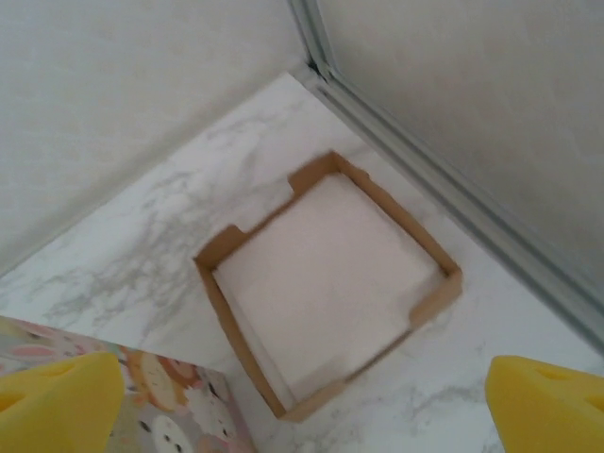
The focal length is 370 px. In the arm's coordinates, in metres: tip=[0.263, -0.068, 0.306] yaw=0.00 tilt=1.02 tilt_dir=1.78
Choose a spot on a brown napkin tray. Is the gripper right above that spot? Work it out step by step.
Brown napkin tray: at (330, 279)
Spot straight below the gripper: (407, 433)
Gap right in the picture ≈ -0.059 m
Gap up in the picture ≈ 0.146 m
Picture right, in the arm's axes = (cos(yaw), sin(yaw)) = (cos(0.00), sin(0.00)) = (1.000, 0.000)
Picture up, in the arm's axes = (-sin(yaw), cos(yaw)) = (0.000, 1.000)
Move = gap right × picture right + gap up × picture up = -0.059 × (1.000, 0.000) + 0.146 × (0.000, 1.000) = (-0.059, 0.146) m
Target = tip + move = (0.263, -0.068) + (-0.059, 0.146) = (0.204, 0.078) m
Distance to move = √((-0.059)² + 0.146²) = 0.157 m
Lined up (within 0.02 m)? 0.157 ≥ 0.02, so no
